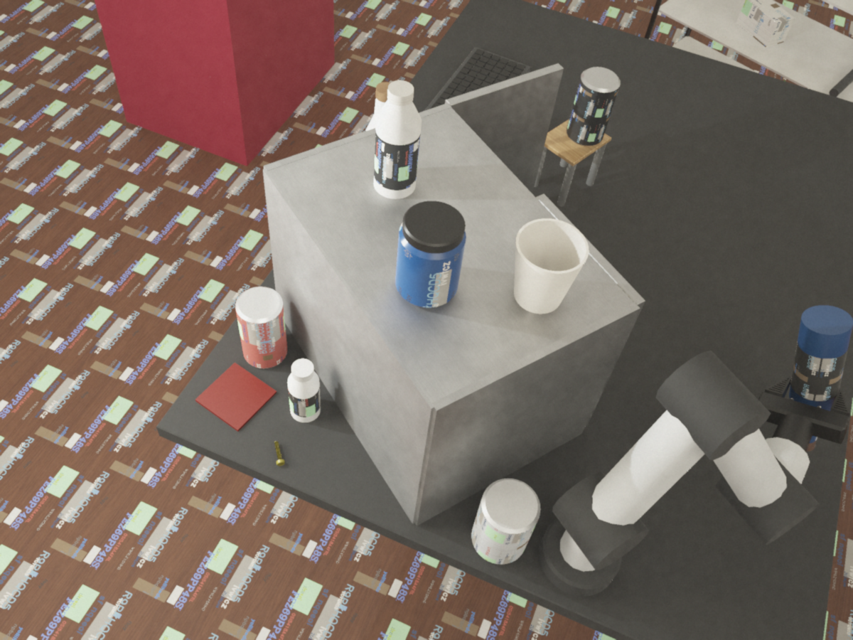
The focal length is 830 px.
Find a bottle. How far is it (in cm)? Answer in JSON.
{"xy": [820, 357], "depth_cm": 105.6}
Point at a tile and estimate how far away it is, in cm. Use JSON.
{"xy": [236, 397], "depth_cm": 121.0}
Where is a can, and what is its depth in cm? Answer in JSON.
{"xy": [593, 106], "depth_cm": 137.4}
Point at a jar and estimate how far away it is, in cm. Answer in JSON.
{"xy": [430, 253], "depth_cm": 88.4}
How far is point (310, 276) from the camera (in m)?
1.08
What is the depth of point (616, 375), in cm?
129.3
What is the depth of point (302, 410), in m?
1.17
